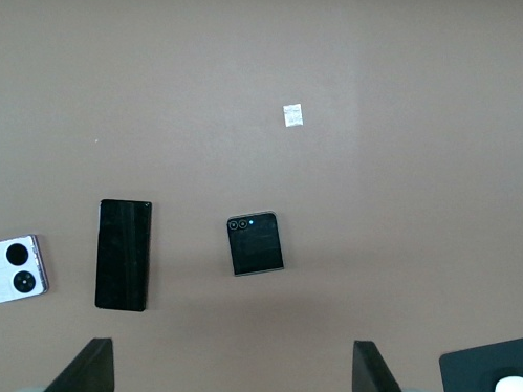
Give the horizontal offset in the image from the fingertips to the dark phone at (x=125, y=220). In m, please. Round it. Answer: left: 0.18
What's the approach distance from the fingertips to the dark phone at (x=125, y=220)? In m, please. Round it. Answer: 0.41
